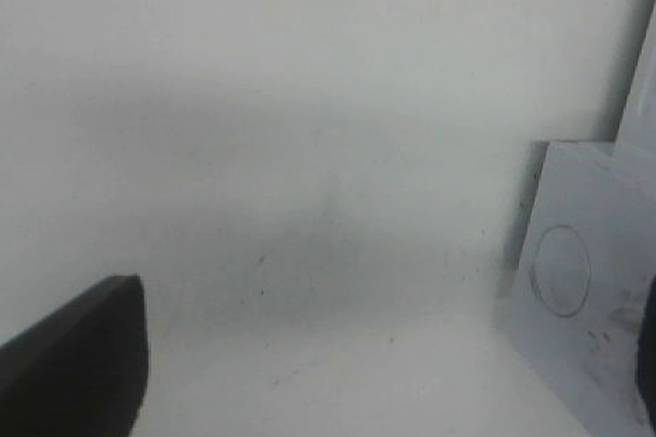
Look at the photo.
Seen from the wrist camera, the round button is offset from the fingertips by 6.9 cm right.
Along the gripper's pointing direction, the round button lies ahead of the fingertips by 14.8 cm.
